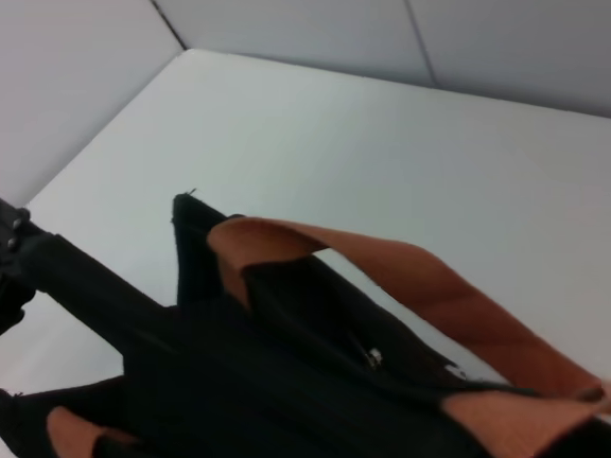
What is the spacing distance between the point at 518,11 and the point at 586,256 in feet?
0.563

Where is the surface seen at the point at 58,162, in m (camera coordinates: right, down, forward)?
(-0.306, -0.082, 0.803)

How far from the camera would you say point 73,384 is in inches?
21.41

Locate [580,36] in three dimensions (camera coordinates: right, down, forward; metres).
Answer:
(0.179, -0.126, 0.425)

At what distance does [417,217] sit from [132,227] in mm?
303

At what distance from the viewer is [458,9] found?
0.474 meters

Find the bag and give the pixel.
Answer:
[275,405]

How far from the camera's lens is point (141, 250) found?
609 mm

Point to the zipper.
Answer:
[373, 356]

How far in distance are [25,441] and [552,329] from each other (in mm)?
285

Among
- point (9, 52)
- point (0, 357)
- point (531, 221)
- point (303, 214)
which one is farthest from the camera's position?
point (9, 52)

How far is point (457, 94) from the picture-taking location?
54.4cm

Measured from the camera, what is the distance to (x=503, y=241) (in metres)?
0.433

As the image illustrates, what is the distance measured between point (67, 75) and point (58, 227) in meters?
0.196

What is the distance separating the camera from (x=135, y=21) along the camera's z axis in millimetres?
806

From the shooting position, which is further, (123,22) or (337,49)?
(123,22)

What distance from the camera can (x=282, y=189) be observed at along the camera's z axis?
1.878 ft

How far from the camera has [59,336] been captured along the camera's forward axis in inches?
23.34
